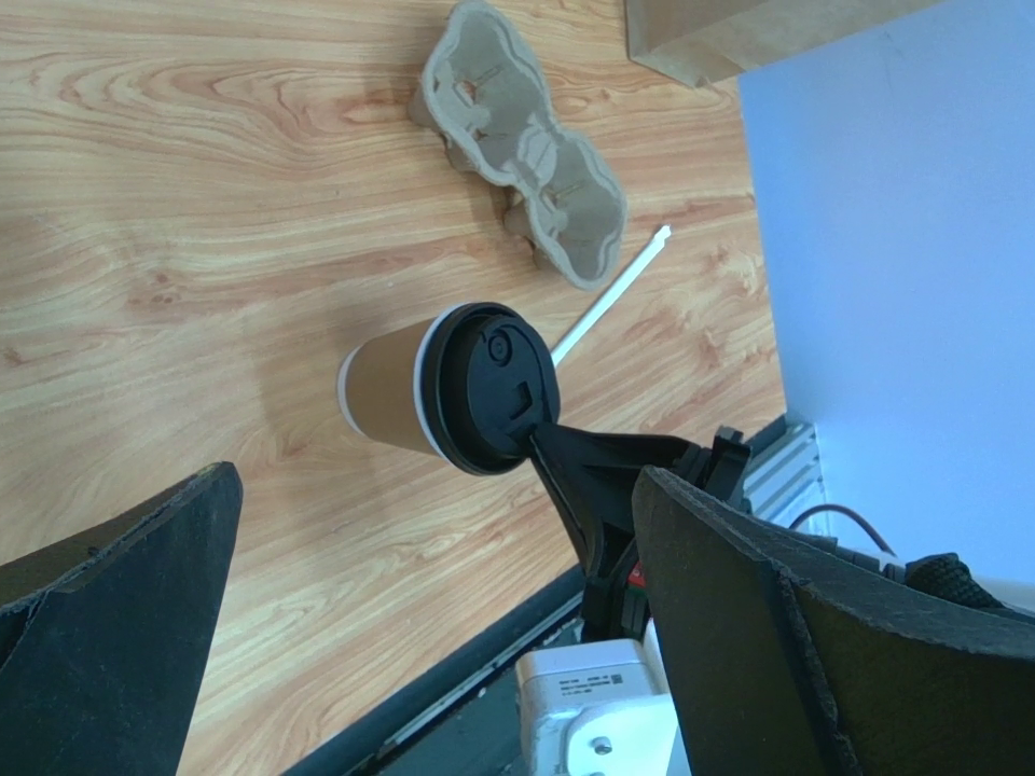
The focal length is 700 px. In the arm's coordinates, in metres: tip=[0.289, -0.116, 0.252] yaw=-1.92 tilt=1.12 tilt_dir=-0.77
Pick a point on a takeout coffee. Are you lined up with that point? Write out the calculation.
Takeout coffee: pixel (396, 384)
Going straight down, the gripper lands at: (111, 464)
Gap right in the image ≈ 0.118 m
Gap up in the image ≈ 0.043 m
Image right, in the arm's axes = (cos(yaw), sin(yaw)) = (cos(-1.92), sin(-1.92)) = (-0.342, -0.940)
Image up, in the arm's axes = (-sin(yaw), cos(yaw)) = (0.940, -0.342)
Move = gap right × image right + gap up × image up = 0.118 × (-0.342, -0.940) + 0.043 × (0.940, -0.342) = (0.000, -0.126) m
Target = tip + move = (0.289, -0.116) + (0.000, -0.126) = (0.289, -0.242) m
Distance to move = √(0.000² + (-0.126)²) = 0.126 m
Lined up (within 0.02 m)? 0.126 ≥ 0.02, so no
